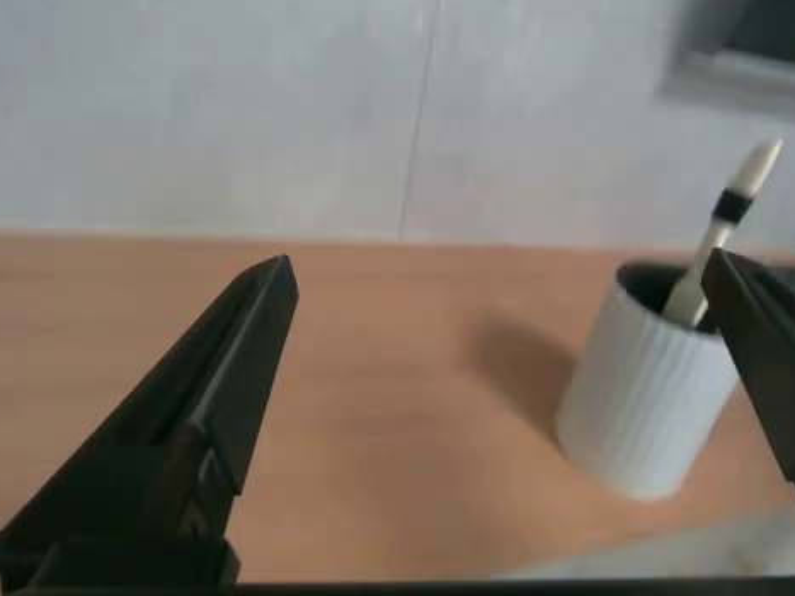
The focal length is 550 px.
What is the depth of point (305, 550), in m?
0.41
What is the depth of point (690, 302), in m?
0.47
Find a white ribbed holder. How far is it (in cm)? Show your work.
Pixel: (654, 377)
Opposite edges: (585, 351), (719, 413)
Span in pixels = sqrt((719 - 585)**2 + (413 - 351)**2) = 148 px
Real span ~ 12.4 cm
Depth = focal length * real span / span in pixels = 550 * 12.4 / 148 = 46.1 cm
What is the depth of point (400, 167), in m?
0.82
